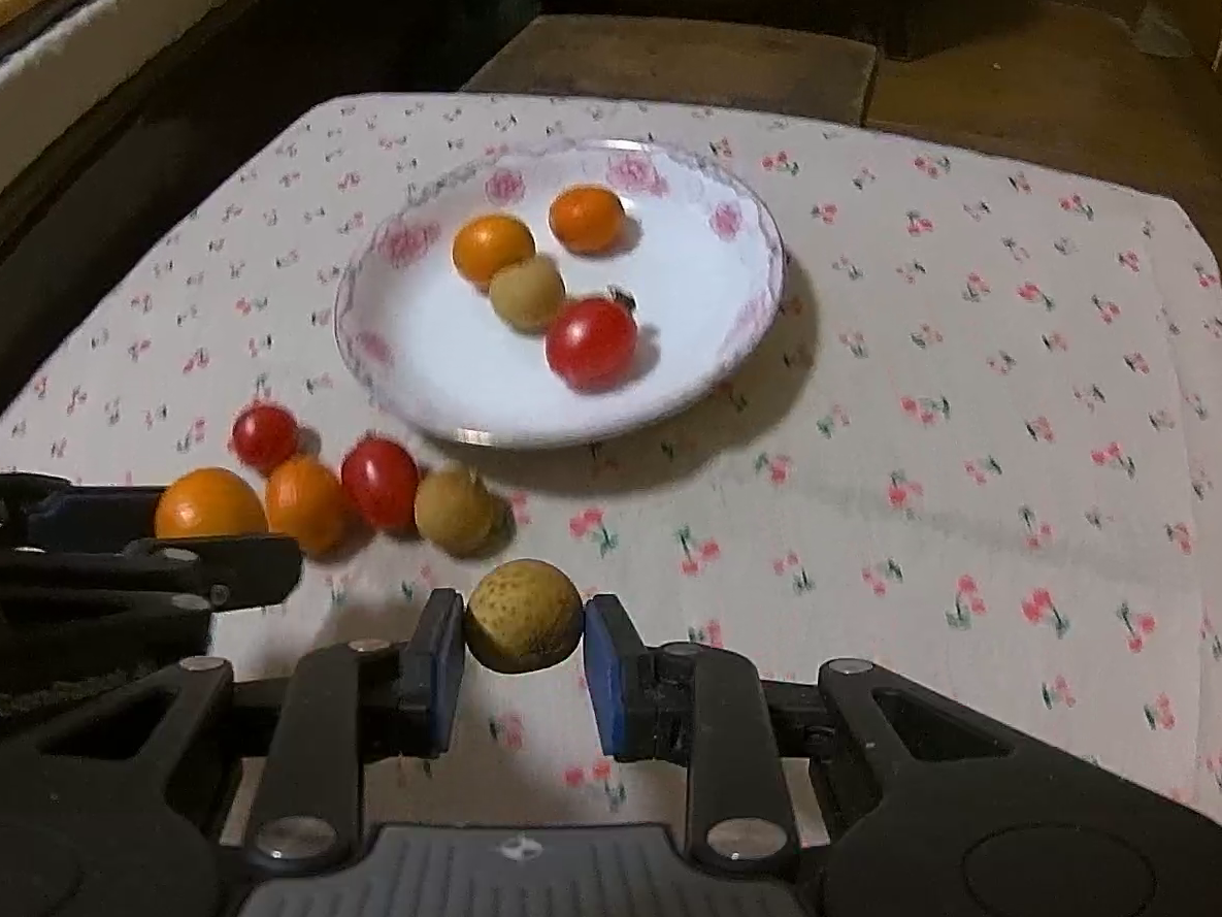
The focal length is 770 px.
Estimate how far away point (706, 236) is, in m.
0.33
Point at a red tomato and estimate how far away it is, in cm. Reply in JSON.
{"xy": [377, 471], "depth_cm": 27.6}
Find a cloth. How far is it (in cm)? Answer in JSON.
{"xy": [979, 466], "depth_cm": 24.7}
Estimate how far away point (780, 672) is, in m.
0.23
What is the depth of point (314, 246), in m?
0.41
